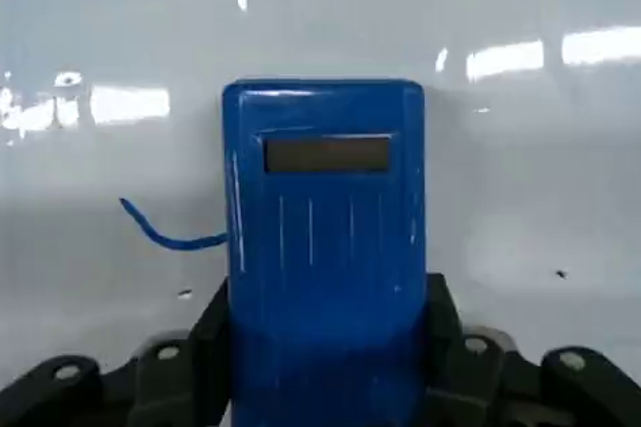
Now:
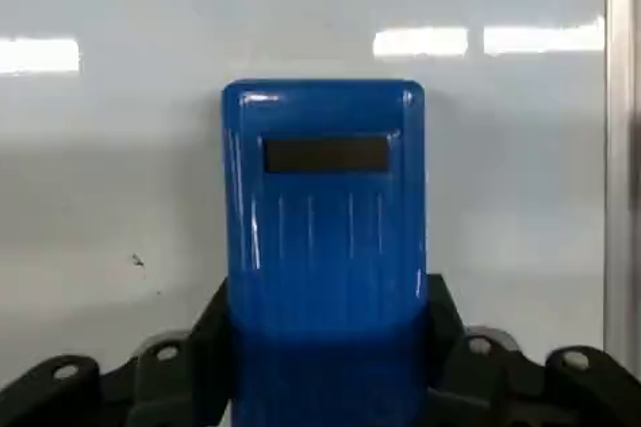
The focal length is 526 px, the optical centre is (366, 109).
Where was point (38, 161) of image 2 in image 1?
hidden
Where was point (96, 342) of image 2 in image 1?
hidden
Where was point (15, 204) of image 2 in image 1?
hidden
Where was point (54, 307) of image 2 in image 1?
hidden
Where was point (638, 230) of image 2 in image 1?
out of view
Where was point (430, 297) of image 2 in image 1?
on the gripper
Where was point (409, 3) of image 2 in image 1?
out of view
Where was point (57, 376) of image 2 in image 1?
on the gripper
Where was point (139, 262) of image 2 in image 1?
hidden
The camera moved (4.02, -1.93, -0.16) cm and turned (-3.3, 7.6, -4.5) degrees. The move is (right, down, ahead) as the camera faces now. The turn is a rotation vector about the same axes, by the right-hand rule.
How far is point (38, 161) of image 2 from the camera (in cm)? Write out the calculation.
In image 1: hidden, so can't triangulate
Depth ~ 16.2 cm
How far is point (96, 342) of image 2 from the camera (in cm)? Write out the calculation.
In image 1: hidden, so can't triangulate
Depth ~ 16.5 cm
